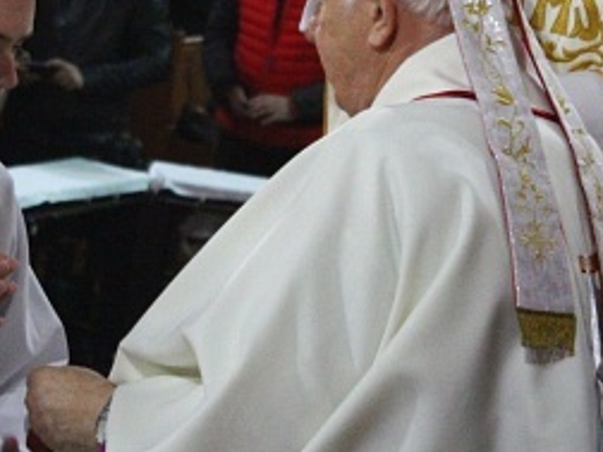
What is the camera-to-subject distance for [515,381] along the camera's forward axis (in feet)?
9.01

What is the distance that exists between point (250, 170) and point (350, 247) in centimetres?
495

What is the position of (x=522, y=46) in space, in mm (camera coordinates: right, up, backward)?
(282, 229, -2923)

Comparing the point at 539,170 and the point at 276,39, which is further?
the point at 276,39

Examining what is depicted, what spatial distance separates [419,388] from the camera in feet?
8.66

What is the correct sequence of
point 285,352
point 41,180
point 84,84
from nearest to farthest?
point 285,352 < point 41,180 < point 84,84

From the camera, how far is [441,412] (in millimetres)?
2649

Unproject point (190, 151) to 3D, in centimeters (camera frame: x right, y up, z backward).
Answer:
(-44, 30, -915)

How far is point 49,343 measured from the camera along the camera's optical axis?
358 centimetres

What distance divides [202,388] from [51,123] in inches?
185

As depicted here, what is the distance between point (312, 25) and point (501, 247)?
0.47 meters

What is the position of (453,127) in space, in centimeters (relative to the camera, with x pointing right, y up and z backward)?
(18, 12, -278)

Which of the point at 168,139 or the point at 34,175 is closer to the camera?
the point at 34,175

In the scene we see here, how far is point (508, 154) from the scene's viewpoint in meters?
2.77

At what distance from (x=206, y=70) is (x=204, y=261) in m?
4.63

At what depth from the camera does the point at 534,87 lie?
9.60 feet

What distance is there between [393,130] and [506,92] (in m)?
0.17

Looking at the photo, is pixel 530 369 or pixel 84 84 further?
pixel 84 84

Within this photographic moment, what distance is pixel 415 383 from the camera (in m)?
2.64

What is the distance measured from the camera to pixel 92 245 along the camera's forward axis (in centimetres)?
588

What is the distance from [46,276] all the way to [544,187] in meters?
3.18

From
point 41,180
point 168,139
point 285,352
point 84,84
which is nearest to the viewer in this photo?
point 285,352

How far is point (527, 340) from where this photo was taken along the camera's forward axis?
2.73 m
